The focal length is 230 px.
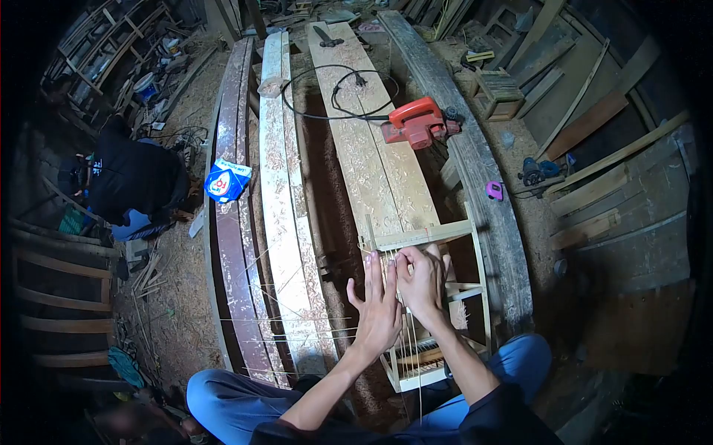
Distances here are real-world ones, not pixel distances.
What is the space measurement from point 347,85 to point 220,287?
841 mm

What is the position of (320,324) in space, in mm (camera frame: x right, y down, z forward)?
(-102, 271, 579)

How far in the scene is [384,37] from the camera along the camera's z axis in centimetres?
98.0

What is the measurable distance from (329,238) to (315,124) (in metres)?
0.640

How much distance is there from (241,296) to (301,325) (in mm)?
197

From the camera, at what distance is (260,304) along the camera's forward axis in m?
0.591

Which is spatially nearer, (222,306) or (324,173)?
(222,306)

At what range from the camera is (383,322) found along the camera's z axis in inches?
13.88

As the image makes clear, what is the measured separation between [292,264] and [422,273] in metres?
0.390

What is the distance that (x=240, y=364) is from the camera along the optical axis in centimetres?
54.3

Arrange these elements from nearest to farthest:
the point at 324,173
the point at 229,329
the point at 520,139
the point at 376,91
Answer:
the point at 229,329
the point at 376,91
the point at 324,173
the point at 520,139

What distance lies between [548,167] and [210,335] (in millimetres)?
2457

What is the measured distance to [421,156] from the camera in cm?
124.7

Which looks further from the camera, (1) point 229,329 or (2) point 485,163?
(2) point 485,163

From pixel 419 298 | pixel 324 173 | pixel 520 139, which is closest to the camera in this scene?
pixel 419 298

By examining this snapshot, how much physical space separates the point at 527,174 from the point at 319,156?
4.216ft

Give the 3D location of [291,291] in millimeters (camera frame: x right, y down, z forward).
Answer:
(-182, 182, 594)

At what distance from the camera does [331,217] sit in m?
1.021

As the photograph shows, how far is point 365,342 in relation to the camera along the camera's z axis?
13.66 inches

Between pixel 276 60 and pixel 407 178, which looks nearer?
pixel 407 178

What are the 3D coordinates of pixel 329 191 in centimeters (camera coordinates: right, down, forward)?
(-13.0, -16.1, 105.7)

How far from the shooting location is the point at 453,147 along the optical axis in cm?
71.6

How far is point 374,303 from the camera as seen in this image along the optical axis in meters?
0.371
